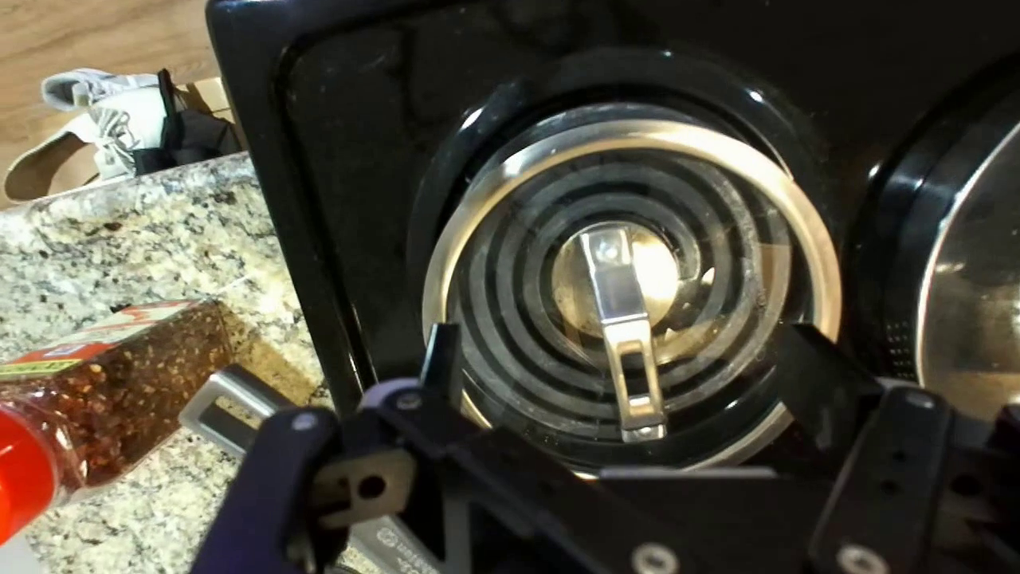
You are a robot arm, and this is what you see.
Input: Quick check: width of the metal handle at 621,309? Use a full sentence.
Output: The metal handle at 621,309 is roughly 1.8 cm across.
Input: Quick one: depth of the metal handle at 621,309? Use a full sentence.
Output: The metal handle at 621,309 is at a depth of 22.7 cm.
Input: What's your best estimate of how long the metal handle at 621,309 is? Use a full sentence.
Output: In the real world, the longest dimension of the metal handle at 621,309 is about 9.2 cm.
